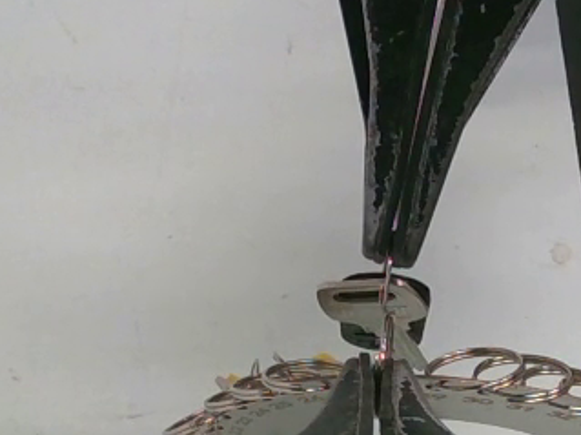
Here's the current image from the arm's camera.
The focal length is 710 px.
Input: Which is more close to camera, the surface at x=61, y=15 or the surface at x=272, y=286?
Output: The surface at x=272, y=286
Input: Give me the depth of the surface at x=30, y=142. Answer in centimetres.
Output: About 43.2 cm
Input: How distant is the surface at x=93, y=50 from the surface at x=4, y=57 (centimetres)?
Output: About 5.5 cm
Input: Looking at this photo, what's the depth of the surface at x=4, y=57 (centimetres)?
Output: About 47.1 cm
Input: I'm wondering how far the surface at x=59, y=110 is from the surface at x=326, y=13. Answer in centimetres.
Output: About 17.0 cm
